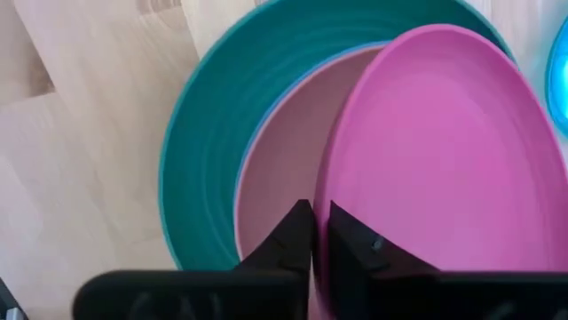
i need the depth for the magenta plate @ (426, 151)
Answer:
About 13.9 centimetres.
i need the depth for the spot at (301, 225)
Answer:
About 8.1 centimetres.
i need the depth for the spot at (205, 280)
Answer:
About 3.5 centimetres.
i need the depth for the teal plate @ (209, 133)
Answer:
About 16.8 centimetres.
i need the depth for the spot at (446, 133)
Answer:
About 14.6 centimetres.
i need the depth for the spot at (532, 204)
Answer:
About 16.7 centimetres.
